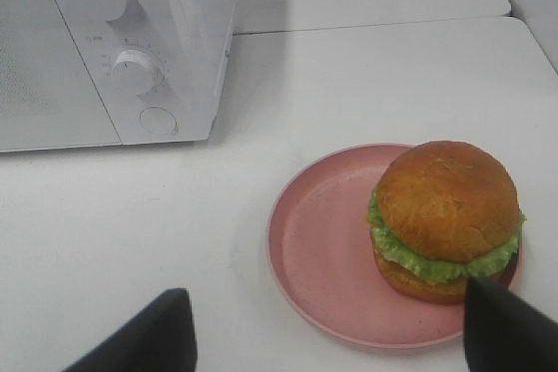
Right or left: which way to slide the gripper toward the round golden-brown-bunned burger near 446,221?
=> Right for the round golden-brown-bunned burger near 446,221.
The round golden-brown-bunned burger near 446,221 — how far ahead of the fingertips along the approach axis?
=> About 20.4 cm.
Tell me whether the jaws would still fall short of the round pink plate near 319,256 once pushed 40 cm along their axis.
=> nope
